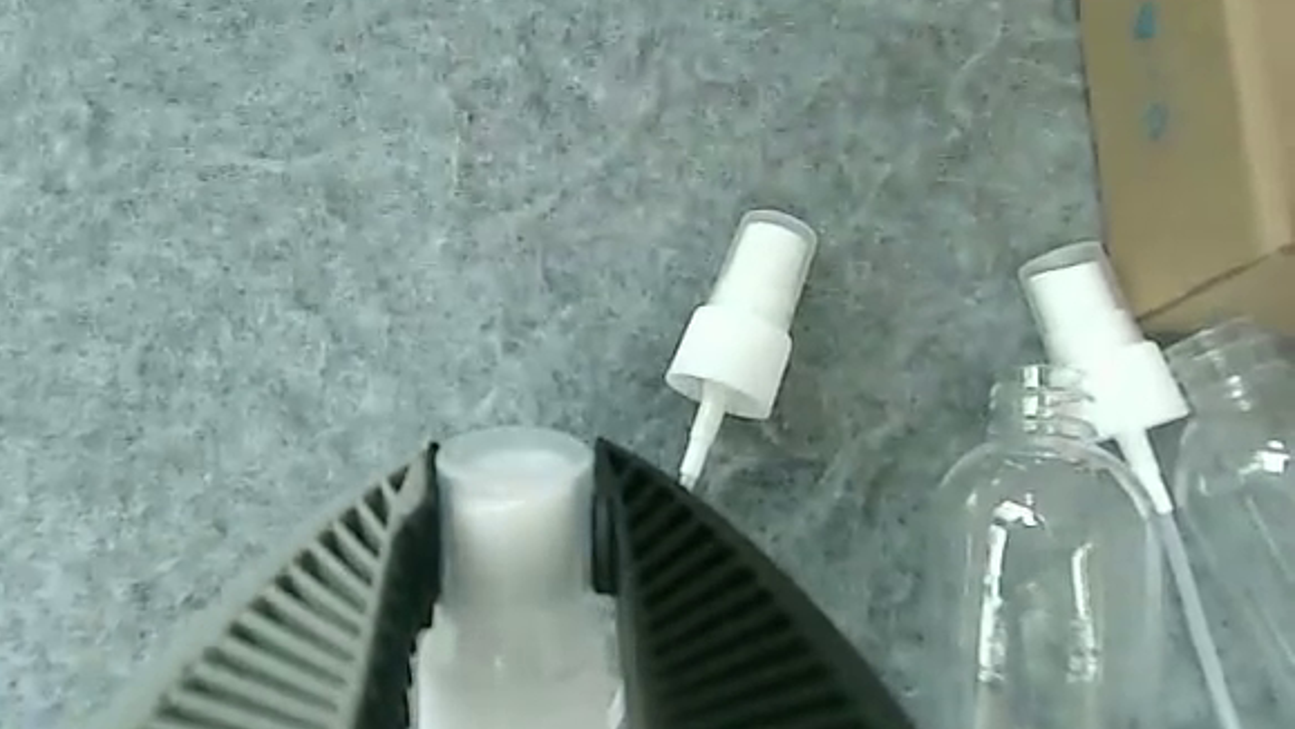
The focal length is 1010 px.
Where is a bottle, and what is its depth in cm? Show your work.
Location: (1050, 573)
Endpoints: (936, 631), (1159, 631)
Size in pixels = 1159 − 936 = 223 px
Physical size ≈ 4.3 cm
Distance from the camera = focal length × physical size / size in pixels = 1010 × 4.3 / 223 = 19.5 cm
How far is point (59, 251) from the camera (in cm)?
22.1
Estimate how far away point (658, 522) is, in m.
0.118
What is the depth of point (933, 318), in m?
0.213
